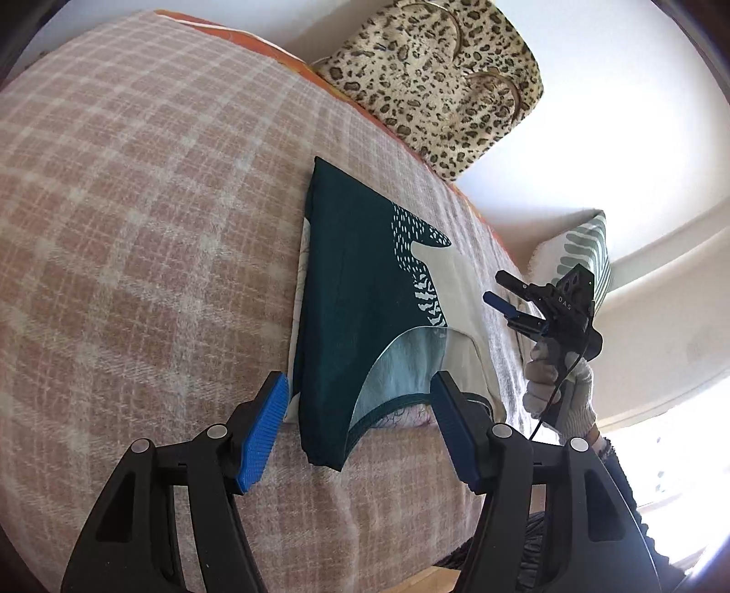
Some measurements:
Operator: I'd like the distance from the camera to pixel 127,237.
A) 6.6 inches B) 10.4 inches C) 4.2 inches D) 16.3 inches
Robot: C) 4.2 inches
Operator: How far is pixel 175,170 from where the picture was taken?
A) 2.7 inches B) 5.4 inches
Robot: B) 5.4 inches
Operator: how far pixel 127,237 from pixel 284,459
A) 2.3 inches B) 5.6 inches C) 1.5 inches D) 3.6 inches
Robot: B) 5.6 inches
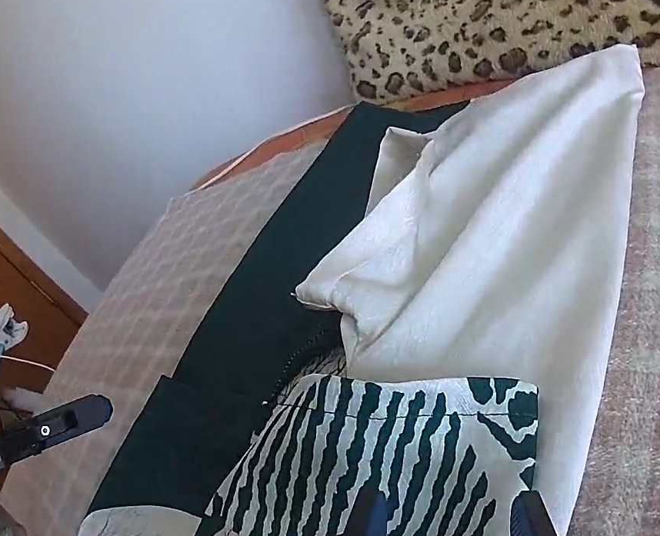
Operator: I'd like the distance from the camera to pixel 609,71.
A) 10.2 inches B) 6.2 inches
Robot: A) 10.2 inches
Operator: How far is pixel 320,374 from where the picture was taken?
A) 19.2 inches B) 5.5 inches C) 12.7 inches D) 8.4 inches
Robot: D) 8.4 inches
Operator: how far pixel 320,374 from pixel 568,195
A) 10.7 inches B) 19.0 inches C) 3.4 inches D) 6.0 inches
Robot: D) 6.0 inches
